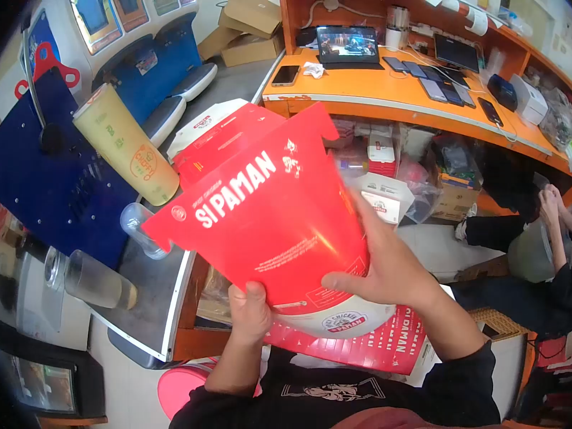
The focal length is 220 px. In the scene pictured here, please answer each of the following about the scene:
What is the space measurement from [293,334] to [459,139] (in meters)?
1.255

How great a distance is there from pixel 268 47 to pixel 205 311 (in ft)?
3.518

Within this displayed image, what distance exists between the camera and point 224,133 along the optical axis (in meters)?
0.547

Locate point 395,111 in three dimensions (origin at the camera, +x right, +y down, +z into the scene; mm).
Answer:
(342, -328, 583)

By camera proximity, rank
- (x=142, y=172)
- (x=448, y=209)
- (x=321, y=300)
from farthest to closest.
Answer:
(x=448, y=209) > (x=142, y=172) > (x=321, y=300)

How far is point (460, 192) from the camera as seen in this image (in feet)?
2.763

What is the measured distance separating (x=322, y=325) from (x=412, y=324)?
0.634 ft

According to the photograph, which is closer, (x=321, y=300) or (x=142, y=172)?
(x=321, y=300)

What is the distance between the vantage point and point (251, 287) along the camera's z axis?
0.244 meters

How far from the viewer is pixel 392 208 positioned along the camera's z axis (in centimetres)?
83.6

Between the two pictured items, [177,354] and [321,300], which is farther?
[177,354]

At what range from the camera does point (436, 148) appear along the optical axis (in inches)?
38.64

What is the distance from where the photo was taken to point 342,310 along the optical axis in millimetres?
284

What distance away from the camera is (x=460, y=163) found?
0.910 metres

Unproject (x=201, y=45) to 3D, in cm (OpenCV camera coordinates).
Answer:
(-43.8, -83.7, 80.1)

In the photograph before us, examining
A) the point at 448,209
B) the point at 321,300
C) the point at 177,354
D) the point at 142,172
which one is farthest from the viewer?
the point at 448,209

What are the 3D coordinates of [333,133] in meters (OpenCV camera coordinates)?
(0.053, -0.093, 0.236)

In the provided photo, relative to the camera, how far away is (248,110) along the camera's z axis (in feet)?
1.926

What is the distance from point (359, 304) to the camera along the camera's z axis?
28.7 centimetres

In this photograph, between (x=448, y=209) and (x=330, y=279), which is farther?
(x=448, y=209)

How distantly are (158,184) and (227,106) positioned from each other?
0.342 m

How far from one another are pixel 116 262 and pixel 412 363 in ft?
2.299

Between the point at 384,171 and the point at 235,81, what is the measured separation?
2.322 feet
